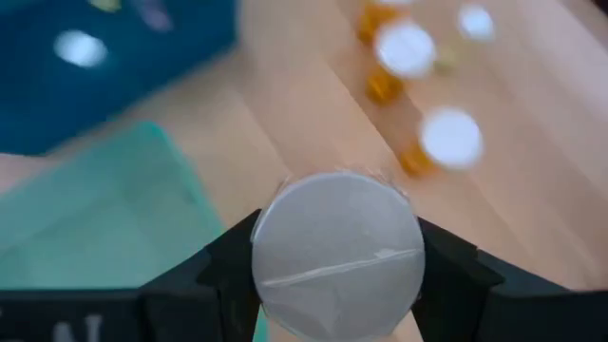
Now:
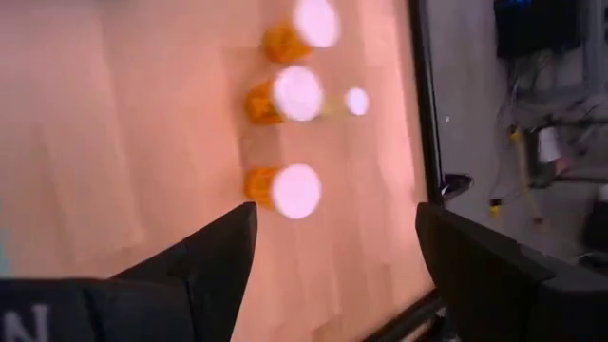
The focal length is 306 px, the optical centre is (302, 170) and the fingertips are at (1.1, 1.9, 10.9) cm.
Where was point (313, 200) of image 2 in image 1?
[476, 139]
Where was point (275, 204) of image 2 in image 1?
[433, 161]
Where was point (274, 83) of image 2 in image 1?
[377, 54]
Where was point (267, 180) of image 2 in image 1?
[416, 143]
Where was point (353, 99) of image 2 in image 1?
[469, 24]
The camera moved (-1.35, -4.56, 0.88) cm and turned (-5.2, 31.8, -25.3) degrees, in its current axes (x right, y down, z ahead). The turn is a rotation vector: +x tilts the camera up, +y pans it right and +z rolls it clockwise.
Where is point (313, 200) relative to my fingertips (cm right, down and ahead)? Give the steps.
Same point in image 1: (476, 139)
Lens distortion: small
Without the rotation = (476, 139) rotated by (5.2, -31.8, 25.3) degrees = (298, 150)
Disparity in y = 150 − 200 = -50 px
Pixels from centre = 150 − 170 = -20 px
Depth = (focal length × move down − pixels from centre × move ahead) ÷ disparity = (306 × (-4.56) − (-20) × 0.88) ÷ (-50) = (-1395.36 − (-17.6)) ÷ (-50) = -1377.76 ÷ (-50) = 27.6 cm
Right of the camera = (x − centre x) × depth ÷ focal length = (313 − 302) × 27.6 ÷ 306 = 1.0 cm
Down from the camera = (y − centre y) × depth ÷ focal length = (200 − 170) × 27.6 ÷ 306 = 2.7 cm
From the fingertips = (right, down, depth) − fingertips = (1.0, 2.7, 27.6) − (1.1, 1.9, 10.9) = (-0.1, 0.8, 16.7) cm
If I closed now, would that point be between the fingertips? no
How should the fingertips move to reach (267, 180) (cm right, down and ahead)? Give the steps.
Same point in image 1: (416, 143)
Lens distortion: small
Without the rotation = (416, 143) rotated by (5.2, -31.8, 25.3) degrees = (253, 130)
Disparity in y = 130 − 180 = -50 px
Pixels from centre = 130 − 170 = -40 px
Depth = (focal length × move down − pixels from centre × move ahead) ÷ disparity = (306 × (-4.56) − (-40) × 0.88) ÷ (-50) = (-1395.36 − (-35.2)) ÷ (-50) = -1360.16 ÷ (-50) = 27.2 cm
Right of the camera = (x − centre x) × depth ÷ focal length = (267 − 302) × 27.2 ÷ 306 = -3.1 cm
Down from the camera = (y − centre y) × depth ÷ focal length = (180 − 170) × 27.2 ÷ 306 = 0.9 cm
From the fingertips = (right, down, depth) − fingertips = (-3.1, 0.9, 27.2) − (1.1, 1.9, 10.9) = (-4.2, -1.0, 16.3) cm
If I closed now, would that point be between the fingertips? no
